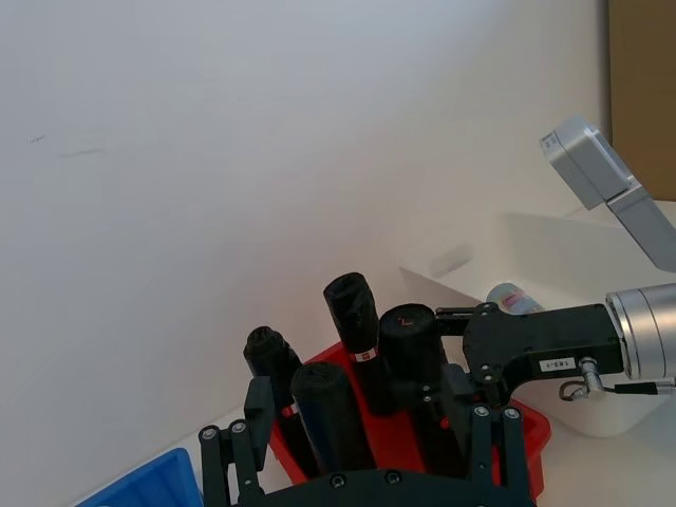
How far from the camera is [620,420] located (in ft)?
1.108

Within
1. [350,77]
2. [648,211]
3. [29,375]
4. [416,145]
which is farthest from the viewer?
[416,145]

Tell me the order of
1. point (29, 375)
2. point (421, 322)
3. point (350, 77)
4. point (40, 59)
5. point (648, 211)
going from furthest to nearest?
point (350, 77) → point (29, 375) → point (40, 59) → point (421, 322) → point (648, 211)

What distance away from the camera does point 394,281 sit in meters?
0.619

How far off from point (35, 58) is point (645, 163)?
887mm

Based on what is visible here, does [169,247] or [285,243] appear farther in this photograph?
[285,243]

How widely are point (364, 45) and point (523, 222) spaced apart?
314 mm

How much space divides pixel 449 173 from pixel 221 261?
359 millimetres

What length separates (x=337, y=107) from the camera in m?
0.527

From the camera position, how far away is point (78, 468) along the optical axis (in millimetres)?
456

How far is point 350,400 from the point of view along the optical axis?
28.2cm

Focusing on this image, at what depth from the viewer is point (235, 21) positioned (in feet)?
1.493

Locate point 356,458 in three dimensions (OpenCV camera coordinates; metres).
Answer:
(0.011, 0.148, 0.290)

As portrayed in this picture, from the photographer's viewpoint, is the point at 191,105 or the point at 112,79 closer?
the point at 112,79

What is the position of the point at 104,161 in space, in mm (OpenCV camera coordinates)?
(-239, -88, 419)

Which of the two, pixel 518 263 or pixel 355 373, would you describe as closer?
pixel 355 373

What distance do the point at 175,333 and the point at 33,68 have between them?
0.298 m

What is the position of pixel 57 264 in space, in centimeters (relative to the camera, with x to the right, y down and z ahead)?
(-28.3, 1.7, 41.4)

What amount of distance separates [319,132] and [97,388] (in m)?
0.388

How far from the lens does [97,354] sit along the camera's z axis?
445 millimetres

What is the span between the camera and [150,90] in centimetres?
42.8

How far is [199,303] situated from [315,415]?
265 mm

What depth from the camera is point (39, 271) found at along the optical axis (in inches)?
16.04
